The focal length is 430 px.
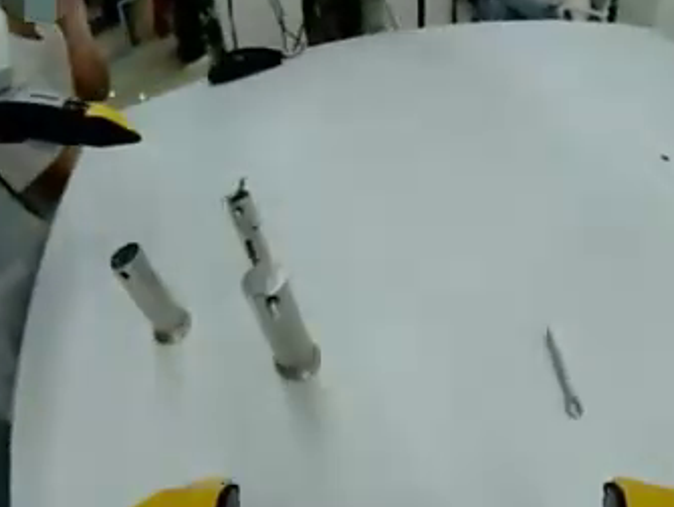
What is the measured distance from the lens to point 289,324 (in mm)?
185

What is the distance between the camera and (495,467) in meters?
0.163

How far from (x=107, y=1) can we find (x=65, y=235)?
5640 millimetres

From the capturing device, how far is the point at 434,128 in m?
0.382

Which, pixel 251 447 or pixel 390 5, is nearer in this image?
pixel 251 447

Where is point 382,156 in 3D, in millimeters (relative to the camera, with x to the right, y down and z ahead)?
(37, -82, 355)

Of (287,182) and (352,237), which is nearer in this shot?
(352,237)

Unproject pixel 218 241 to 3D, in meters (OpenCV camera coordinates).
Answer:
(-0.087, -0.010, 0.307)

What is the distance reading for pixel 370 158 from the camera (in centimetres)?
35.6

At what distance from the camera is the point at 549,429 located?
170 millimetres

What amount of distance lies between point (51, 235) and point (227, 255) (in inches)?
9.16

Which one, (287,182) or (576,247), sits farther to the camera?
(287,182)

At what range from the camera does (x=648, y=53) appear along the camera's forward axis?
0.568 meters

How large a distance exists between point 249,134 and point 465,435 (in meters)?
0.357

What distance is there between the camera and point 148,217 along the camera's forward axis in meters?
0.349

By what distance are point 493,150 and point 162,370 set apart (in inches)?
12.00

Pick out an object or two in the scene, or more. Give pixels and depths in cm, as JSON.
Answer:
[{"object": "loose cotter pin", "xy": [562, 376], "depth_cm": 18.8}]

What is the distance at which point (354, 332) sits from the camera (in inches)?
9.05
